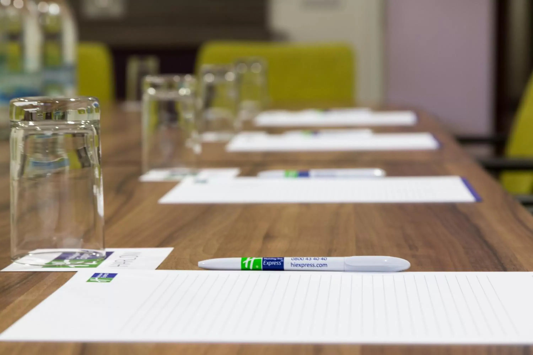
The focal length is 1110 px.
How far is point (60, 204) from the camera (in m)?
0.734
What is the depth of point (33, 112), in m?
0.688
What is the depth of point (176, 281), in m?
0.647
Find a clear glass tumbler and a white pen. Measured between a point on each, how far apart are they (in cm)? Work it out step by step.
Clear glass tumbler: pixel (56, 181), depth ≈ 73.2 cm
White pen: pixel (310, 263), depth ≈ 66.3 cm
Difference across the image ≈ 17.1 cm
Depth difference = 73.2 - 66.3 = 6.9 cm
Straight-line distance = √(difference across the image² + depth difference²) = √(17.1² + 6.9²) = 18.4 cm
